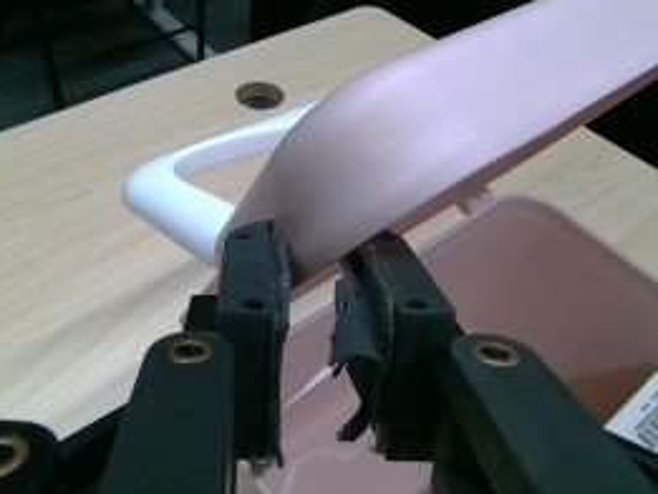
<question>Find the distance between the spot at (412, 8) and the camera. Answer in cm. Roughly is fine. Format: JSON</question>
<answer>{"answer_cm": 134}</answer>
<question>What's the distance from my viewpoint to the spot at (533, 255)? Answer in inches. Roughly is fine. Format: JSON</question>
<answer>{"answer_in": 13}</answer>
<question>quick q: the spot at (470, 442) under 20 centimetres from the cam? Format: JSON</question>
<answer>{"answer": true}</answer>
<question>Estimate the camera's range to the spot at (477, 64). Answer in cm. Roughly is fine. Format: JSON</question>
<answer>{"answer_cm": 9}</answer>
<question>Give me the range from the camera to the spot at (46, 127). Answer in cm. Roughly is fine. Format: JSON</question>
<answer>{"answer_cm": 48}</answer>
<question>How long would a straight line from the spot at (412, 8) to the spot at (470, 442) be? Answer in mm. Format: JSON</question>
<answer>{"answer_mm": 1421}</answer>
